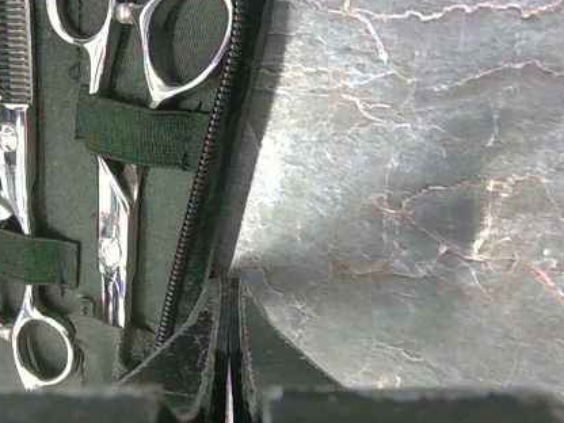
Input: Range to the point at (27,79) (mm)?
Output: 150 millimeters
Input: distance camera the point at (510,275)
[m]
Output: 0.133 meters
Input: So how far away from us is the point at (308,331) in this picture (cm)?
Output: 15.0 centimeters
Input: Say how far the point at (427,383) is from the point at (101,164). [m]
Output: 0.109 meters
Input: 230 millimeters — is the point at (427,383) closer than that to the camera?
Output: yes
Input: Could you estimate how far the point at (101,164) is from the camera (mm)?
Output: 148 millimeters
